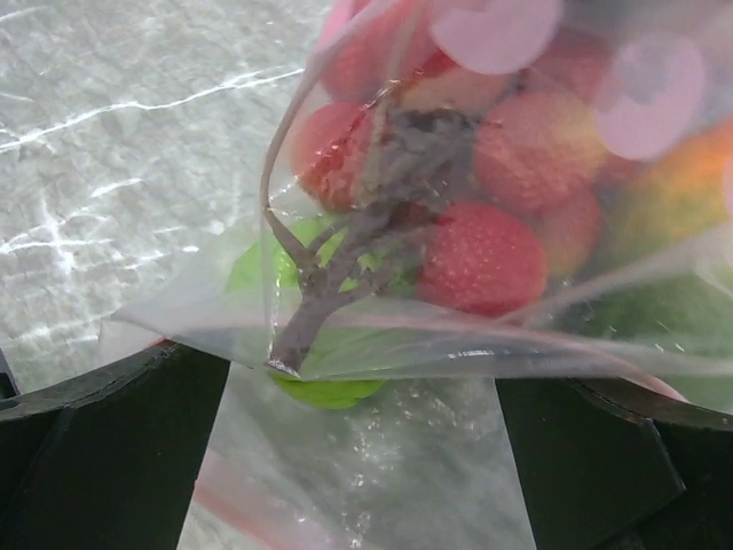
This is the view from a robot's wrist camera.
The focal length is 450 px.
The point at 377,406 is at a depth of 190 millimeters.
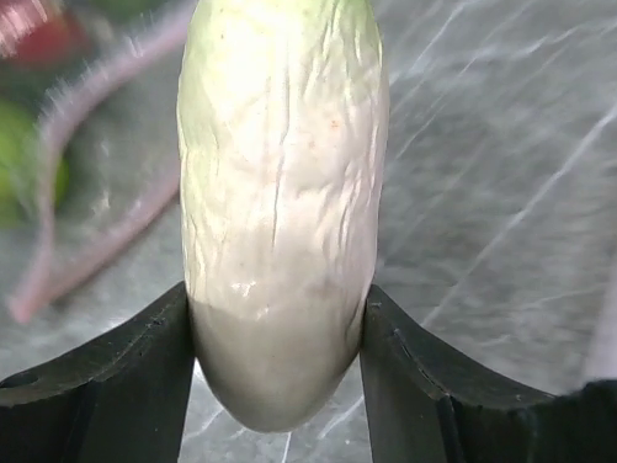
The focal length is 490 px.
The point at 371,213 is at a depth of 124 millimeters.
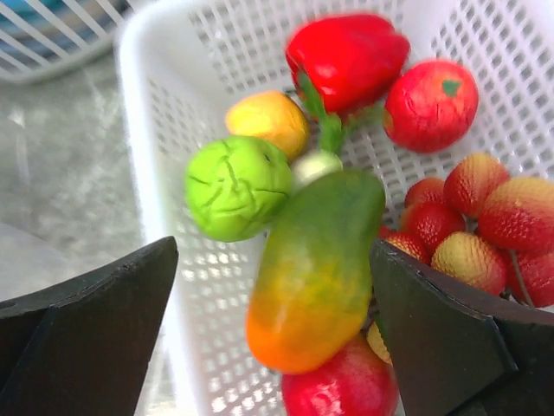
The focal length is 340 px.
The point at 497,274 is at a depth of 173 millimeters.
